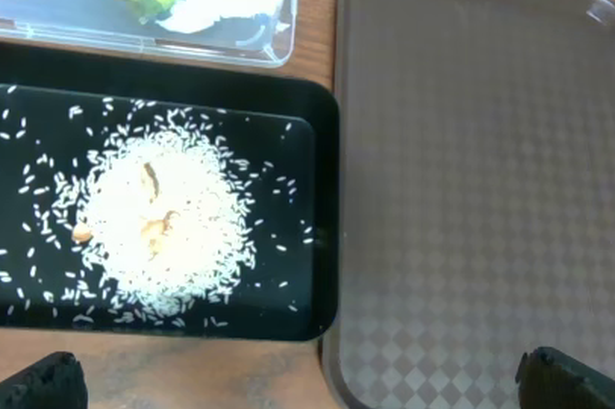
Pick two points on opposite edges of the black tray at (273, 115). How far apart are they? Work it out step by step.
Actual size ≈ 18.8 cm
Edges: (99, 329), (113, 58)
Size in the image = sqrt((113 - 99)^2 + (329 - 58)^2) = 271 px
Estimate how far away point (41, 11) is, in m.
0.373
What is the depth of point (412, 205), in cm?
38.9
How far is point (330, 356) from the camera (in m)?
0.337
